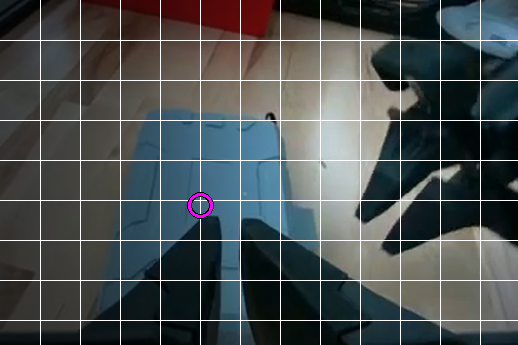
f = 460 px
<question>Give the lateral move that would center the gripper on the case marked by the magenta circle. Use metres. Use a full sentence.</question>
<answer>Laterally, the case marked by the magenta circle lies away from the gripper tips by 0.008 m left.</answer>
